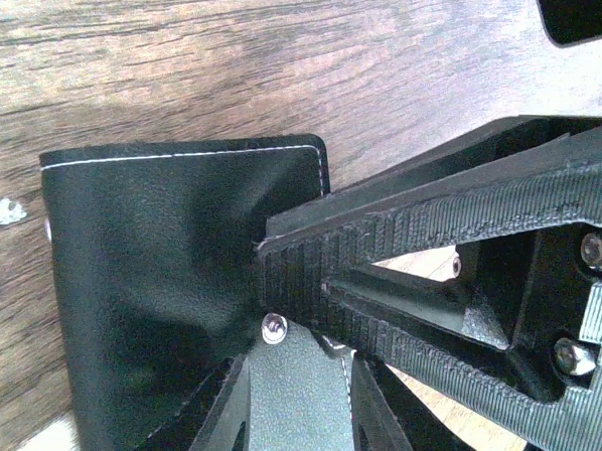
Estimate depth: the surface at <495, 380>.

Roughly 0.077 m.

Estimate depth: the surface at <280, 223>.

Roughly 0.105 m.

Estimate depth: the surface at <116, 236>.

Roughly 0.084 m.

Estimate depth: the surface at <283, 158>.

Roughly 0.110 m.

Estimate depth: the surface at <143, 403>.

Roughly 0.090 m.

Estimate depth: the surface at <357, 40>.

Roughly 0.152 m.

